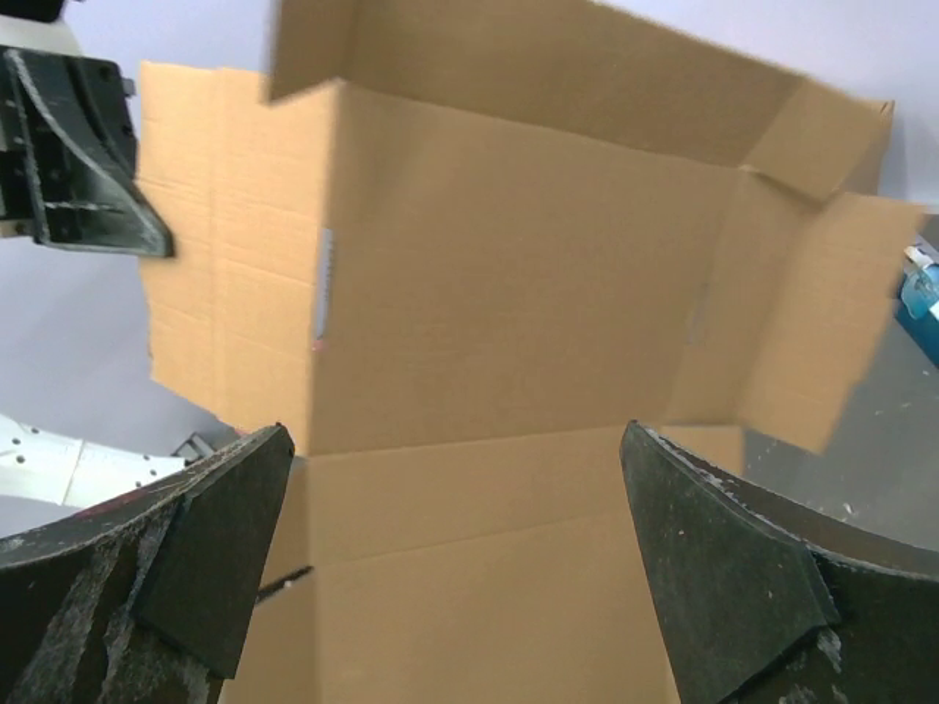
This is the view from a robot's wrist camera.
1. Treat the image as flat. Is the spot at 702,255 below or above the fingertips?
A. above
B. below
A
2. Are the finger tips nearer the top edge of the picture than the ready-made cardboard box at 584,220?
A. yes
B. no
B
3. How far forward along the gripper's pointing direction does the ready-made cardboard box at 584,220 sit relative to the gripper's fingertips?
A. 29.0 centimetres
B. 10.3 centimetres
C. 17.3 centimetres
C
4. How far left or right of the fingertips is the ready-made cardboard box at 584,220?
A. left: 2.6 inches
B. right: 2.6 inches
B
